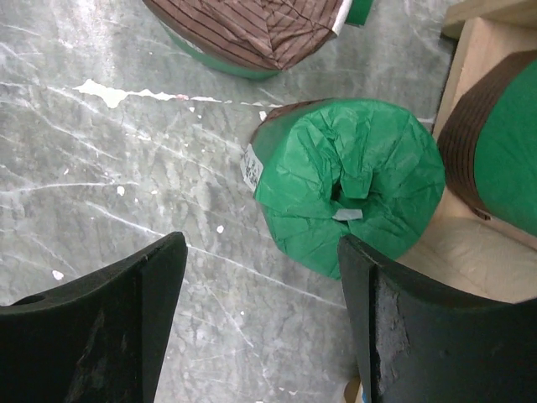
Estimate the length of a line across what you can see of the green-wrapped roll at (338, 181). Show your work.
Physical size ≈ 10.8 cm
Edges: (262, 209), (436, 147)
Apparent size = √((436 - 262)² + (209 - 147)²) = 185 px
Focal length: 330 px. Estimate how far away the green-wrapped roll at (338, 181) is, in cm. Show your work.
Depth = focal length · physical size / apparent size = 330 · 10.8 / 185 = 19.3 cm
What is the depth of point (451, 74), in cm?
23.6
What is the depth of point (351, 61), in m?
0.279
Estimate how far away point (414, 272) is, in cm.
9.8
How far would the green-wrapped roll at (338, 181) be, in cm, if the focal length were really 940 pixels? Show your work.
Depth = focal length · physical size / apparent size = 940 · 10.8 / 185 = 54.9 cm
